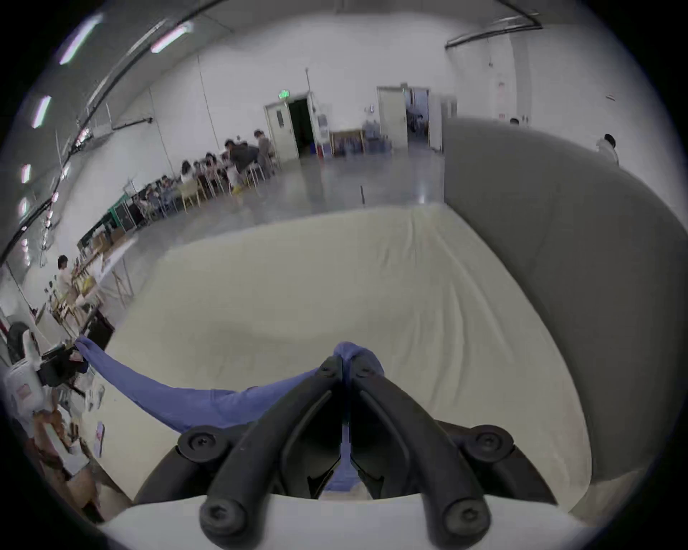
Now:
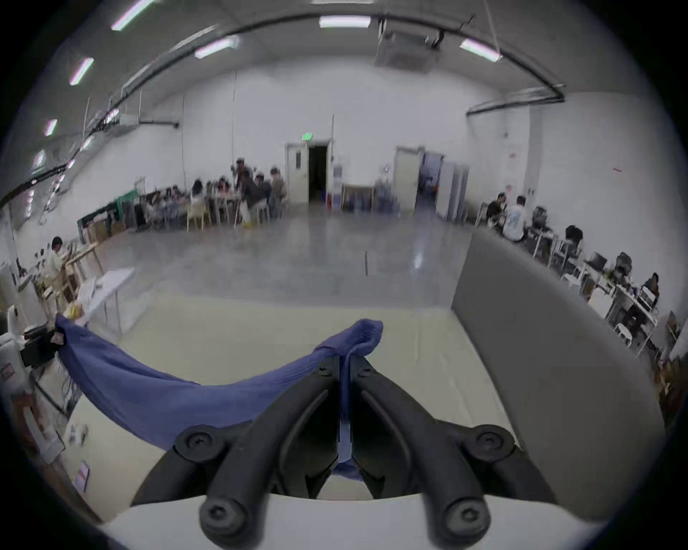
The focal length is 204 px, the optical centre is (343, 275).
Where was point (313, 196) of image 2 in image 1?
[302, 150]
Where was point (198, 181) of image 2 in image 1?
[185, 162]
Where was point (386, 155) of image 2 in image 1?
[368, 95]
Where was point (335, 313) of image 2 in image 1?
[327, 219]
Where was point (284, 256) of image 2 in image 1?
[282, 205]
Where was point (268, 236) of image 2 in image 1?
[264, 193]
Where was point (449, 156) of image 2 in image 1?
[434, 89]
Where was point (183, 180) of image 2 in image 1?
[170, 168]
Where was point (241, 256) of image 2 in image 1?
[240, 216]
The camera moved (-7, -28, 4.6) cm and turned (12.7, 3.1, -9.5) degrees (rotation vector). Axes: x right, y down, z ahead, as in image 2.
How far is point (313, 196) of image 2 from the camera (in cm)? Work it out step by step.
Match in image 1: (302, 150)
Lens distortion: too large to triangulate
Estimated depth ≈ 685.9 cm
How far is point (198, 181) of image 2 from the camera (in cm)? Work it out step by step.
Match in image 1: (185, 162)
Lens distortion: too large to triangulate
Estimated depth ≈ 373.7 cm
